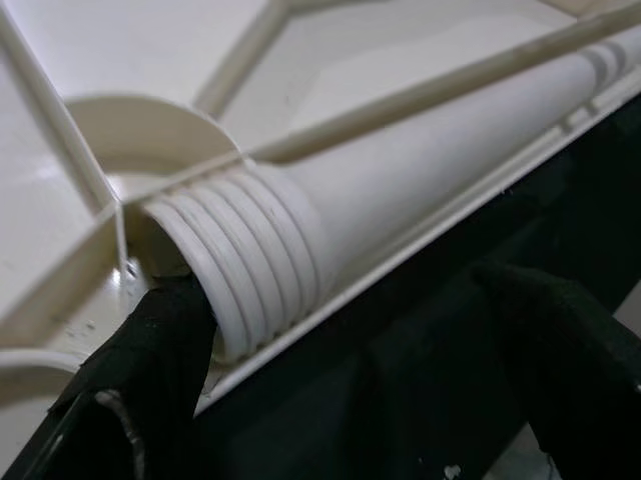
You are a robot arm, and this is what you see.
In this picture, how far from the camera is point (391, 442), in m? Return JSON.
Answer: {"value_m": 0.157}
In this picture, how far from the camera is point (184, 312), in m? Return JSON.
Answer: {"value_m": 0.075}
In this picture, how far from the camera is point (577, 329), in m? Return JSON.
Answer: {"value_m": 0.068}
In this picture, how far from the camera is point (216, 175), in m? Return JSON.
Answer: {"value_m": 0.098}
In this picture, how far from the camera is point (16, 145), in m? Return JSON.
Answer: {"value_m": 0.124}
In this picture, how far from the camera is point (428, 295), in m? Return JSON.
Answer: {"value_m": 0.179}
